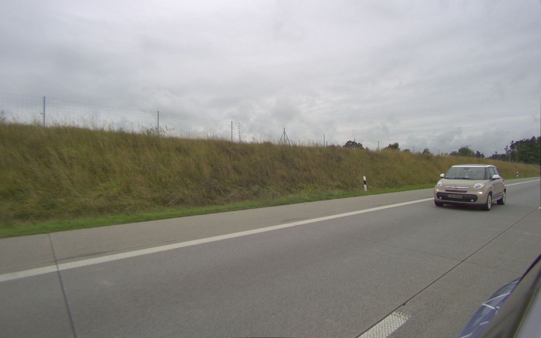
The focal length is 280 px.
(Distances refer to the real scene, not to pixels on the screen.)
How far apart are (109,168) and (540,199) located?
19.7m

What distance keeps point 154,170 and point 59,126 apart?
4.71m

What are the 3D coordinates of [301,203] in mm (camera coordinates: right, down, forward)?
(1422, 1495, 11597)

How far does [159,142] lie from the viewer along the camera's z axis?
49.1 feet

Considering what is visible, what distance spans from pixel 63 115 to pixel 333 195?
1345cm

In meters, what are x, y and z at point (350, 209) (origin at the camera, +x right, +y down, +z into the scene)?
(2.96, 1.48, 9.85)

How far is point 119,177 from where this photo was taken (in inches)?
460

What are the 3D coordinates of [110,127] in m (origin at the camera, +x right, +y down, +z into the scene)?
(-8.02, -1.88, 14.32)

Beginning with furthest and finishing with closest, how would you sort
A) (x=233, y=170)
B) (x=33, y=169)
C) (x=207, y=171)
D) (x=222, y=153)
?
(x=222, y=153)
(x=233, y=170)
(x=207, y=171)
(x=33, y=169)

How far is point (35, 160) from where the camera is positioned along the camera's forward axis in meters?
10.5

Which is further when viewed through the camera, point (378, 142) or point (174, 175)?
point (378, 142)

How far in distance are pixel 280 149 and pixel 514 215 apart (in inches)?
533

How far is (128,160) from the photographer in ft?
41.4

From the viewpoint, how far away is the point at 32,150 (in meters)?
10.9

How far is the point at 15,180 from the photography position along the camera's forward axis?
31.2 feet

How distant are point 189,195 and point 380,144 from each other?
25.9 meters

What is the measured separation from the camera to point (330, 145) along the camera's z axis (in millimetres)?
26089

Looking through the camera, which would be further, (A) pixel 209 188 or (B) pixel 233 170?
(B) pixel 233 170

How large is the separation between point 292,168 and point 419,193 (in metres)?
7.85

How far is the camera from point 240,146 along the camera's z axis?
1828 centimetres

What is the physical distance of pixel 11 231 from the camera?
615 centimetres

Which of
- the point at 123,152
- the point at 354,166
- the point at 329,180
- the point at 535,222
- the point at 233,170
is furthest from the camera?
the point at 354,166
